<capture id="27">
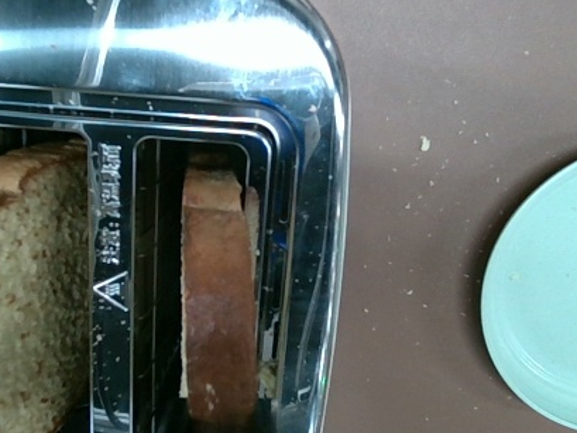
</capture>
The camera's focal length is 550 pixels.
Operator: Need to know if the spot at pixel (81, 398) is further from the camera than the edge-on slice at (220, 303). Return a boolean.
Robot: True
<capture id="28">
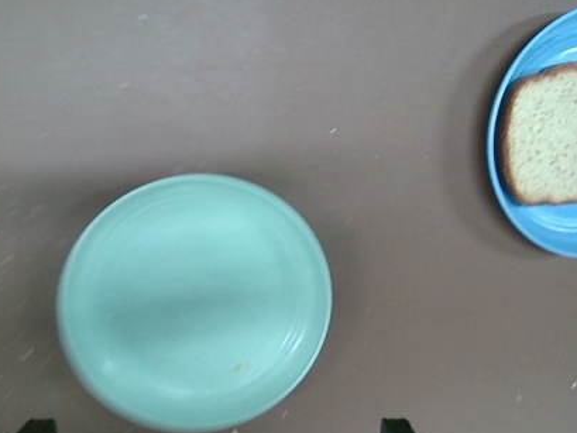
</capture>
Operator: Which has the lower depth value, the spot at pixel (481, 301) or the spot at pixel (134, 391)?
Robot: The spot at pixel (134, 391).
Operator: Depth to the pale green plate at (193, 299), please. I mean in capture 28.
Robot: 418 millimeters.
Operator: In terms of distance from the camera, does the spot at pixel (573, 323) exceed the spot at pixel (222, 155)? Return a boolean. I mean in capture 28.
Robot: True
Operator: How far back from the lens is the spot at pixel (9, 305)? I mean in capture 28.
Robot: 397 millimeters.
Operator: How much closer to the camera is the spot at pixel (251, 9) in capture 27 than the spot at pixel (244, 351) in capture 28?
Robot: 273 millimeters.
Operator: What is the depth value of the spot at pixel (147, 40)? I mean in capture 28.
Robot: 382 millimeters.
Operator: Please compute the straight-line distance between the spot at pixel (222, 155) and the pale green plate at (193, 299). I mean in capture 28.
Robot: 112 millimeters.
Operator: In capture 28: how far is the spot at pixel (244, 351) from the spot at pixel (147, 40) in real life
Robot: 248 millimeters.
